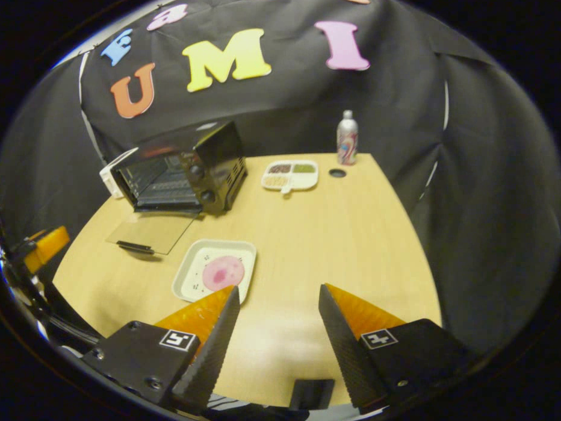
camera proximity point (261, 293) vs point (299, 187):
point (261, 293)
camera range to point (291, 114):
672 millimeters
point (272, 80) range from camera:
572 millimeters
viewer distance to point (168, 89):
584 millimeters
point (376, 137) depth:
685 millimeters
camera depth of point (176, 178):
608 millimeters
